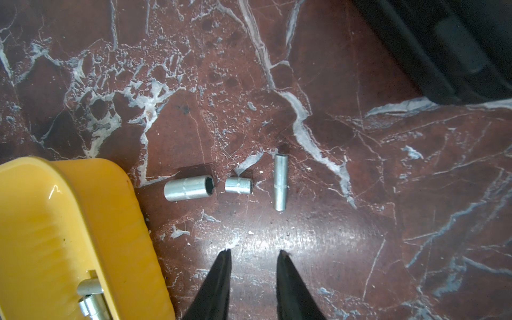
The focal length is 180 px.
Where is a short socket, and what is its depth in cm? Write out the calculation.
Location: (237, 184)
Edges: (225, 184), (252, 186)
Apparent size = sqrt((252 - 225)**2 + (186 - 184)**2) = 27 px
Physical size ~ 2.6 cm
Distance = focal length * physical size / apparent size = 180 * 2.6 / 27 = 17.3 cm
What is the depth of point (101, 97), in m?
0.203
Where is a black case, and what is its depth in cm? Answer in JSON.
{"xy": [447, 39], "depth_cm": 8.5}
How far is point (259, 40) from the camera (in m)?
0.156
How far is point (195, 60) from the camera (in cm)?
17.2
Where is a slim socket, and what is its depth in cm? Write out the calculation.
Location: (281, 158)
Edges: (280, 211), (281, 154)
Apparent size = sqrt((281 - 280)**2 + (211 - 154)**2) = 57 px
Physical size ~ 4.8 cm
Distance = focal length * physical size / apparent size = 180 * 4.8 / 57 = 15.2 cm
